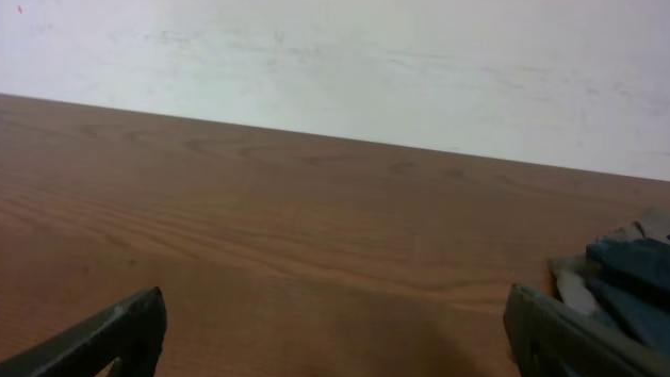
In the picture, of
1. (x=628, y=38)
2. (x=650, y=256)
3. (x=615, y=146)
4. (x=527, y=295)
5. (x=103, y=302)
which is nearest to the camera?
(x=527, y=295)

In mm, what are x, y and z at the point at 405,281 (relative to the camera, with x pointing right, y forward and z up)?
(68, 336, -90)

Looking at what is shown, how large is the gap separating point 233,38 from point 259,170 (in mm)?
237

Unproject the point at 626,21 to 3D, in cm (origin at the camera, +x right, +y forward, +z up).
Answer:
(39.3, 46.4, 22.5)

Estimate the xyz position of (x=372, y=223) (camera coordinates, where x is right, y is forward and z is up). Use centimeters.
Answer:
(4.4, 41.2, -4.1)

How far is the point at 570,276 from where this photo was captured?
31.3 centimetres

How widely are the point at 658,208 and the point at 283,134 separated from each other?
57.7 centimetres

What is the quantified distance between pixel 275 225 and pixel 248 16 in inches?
13.91

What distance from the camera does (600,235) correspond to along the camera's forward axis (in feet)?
1.382

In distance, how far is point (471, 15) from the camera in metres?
0.491

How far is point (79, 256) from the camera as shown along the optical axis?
1.087ft

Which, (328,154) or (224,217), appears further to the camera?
(328,154)

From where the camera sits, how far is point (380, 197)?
46.2 centimetres

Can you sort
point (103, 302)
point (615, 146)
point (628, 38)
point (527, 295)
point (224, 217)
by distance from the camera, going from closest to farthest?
point (527, 295)
point (103, 302)
point (224, 217)
point (628, 38)
point (615, 146)

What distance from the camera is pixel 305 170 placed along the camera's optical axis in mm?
508

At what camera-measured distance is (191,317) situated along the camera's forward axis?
283 millimetres

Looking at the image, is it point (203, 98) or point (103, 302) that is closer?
point (103, 302)

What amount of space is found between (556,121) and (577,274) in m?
0.322

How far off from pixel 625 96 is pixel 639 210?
0.555 feet

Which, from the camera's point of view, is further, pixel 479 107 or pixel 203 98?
pixel 203 98

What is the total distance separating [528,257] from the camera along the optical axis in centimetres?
37.9

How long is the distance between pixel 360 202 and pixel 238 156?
21.2 centimetres

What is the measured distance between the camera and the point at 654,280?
0.243 meters
